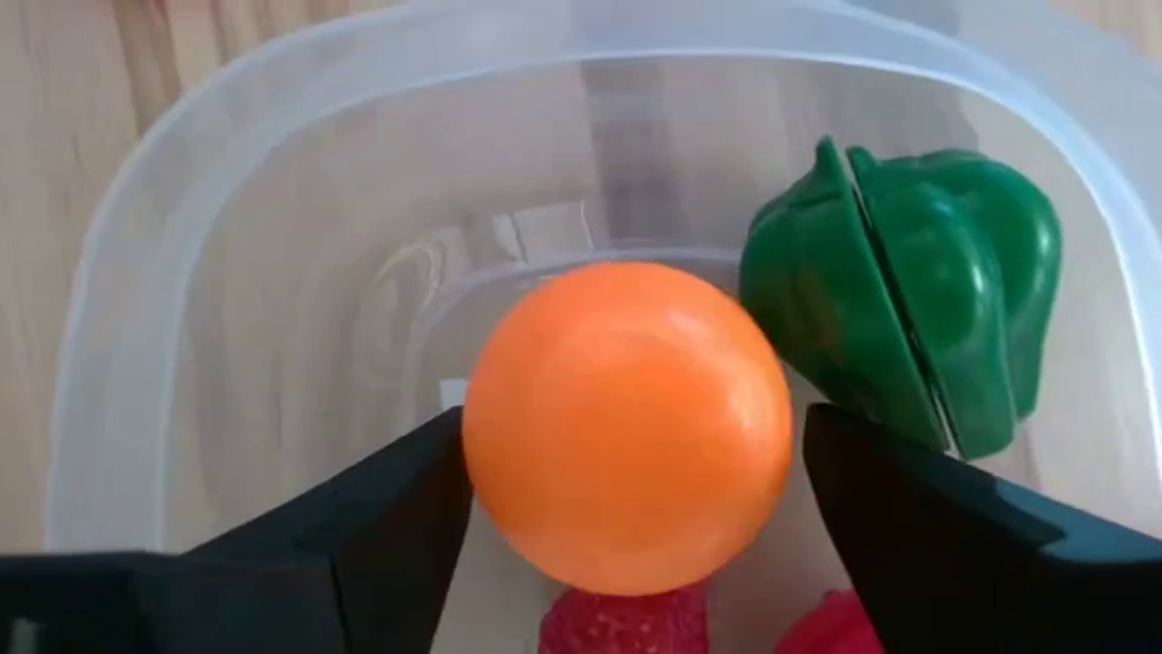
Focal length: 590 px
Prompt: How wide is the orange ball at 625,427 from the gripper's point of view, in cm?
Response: Probably around 4.8 cm.

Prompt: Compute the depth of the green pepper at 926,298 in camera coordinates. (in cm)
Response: I'd say 8.2 cm.

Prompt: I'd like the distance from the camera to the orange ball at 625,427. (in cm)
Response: Estimated at 8.1 cm.

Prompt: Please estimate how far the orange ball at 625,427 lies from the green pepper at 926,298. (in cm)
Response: Approximately 4.6 cm.

